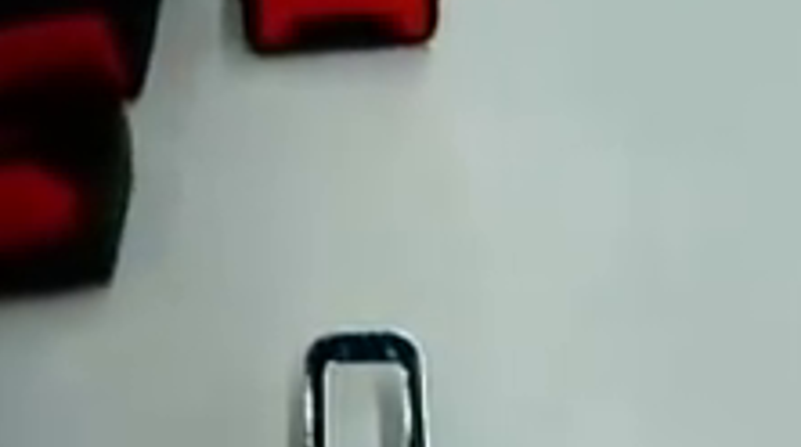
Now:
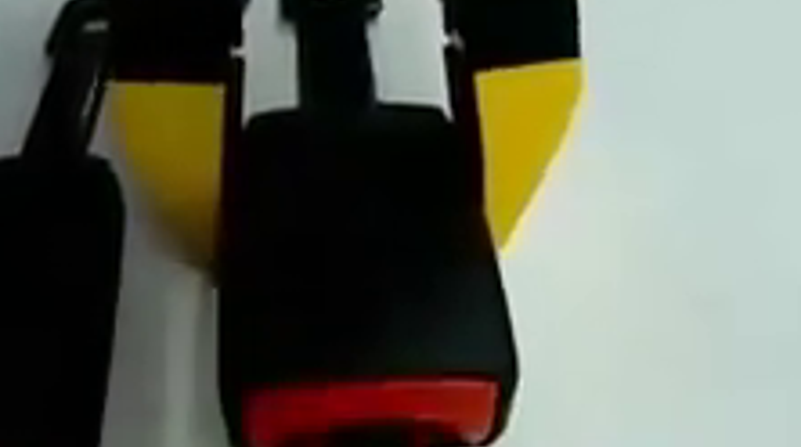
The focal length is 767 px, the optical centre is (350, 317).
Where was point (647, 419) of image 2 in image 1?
[561, 47]
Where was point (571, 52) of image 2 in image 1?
out of view
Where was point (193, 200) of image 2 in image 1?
out of view
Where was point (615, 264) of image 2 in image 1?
out of view
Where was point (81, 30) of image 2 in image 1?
out of view
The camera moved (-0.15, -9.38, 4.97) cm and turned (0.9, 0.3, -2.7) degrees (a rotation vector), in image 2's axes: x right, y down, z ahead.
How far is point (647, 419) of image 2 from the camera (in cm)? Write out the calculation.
Match in image 1: (561, 47)
Lens distortion: too large to triangulate
Depth by eye: about 15.7 cm
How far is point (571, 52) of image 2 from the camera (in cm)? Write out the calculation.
Match in image 1: out of view, so can't triangulate
Depth by eye: about 13.8 cm
